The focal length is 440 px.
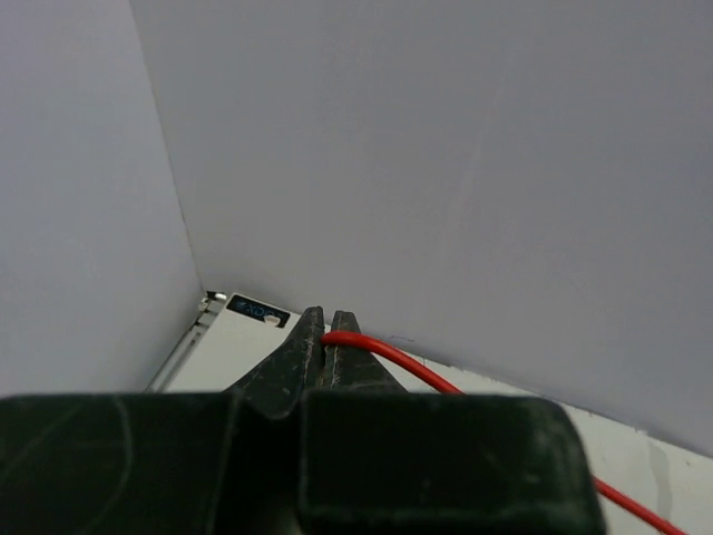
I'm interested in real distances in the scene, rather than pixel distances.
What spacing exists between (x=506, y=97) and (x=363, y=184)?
0.189 meters

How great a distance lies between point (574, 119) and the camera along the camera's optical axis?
40.3 centimetres

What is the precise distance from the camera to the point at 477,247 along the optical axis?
0.545 meters

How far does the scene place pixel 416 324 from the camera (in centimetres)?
69.7

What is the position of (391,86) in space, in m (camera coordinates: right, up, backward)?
(0.044, 0.185, -0.436)

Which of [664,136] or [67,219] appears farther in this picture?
[67,219]

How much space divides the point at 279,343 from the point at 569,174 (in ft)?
1.626

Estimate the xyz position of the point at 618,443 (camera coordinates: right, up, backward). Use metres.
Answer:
(0.419, -0.265, -0.669)

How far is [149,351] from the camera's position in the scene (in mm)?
680

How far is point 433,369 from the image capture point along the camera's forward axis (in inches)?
28.60

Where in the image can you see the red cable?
(389, 356)

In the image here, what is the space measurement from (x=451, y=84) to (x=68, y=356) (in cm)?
51.8

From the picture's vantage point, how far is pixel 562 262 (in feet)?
1.698

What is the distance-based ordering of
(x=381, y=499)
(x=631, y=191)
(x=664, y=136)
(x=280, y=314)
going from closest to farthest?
(x=381, y=499), (x=664, y=136), (x=631, y=191), (x=280, y=314)

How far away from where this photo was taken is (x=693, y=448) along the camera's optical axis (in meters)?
0.672

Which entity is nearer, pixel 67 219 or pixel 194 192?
pixel 67 219

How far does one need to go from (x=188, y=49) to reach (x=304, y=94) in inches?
5.32

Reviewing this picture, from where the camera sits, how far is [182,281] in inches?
28.13
